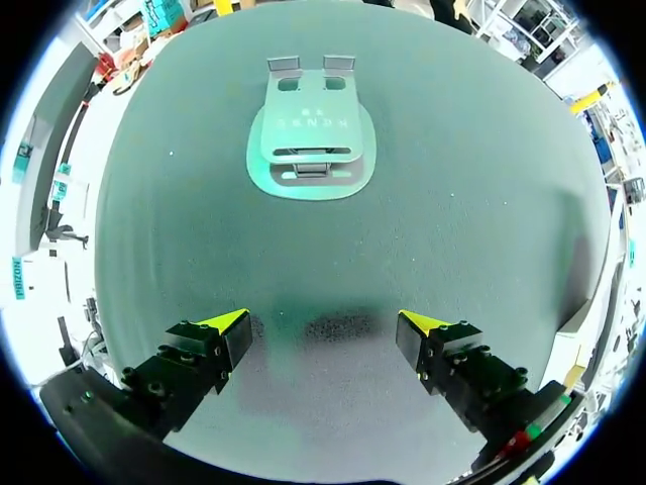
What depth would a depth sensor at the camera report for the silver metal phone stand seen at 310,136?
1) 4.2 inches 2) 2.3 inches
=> 1
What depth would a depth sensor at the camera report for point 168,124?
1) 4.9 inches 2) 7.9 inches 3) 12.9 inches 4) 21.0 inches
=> 1
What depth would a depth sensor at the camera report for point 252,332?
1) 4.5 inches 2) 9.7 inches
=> 1
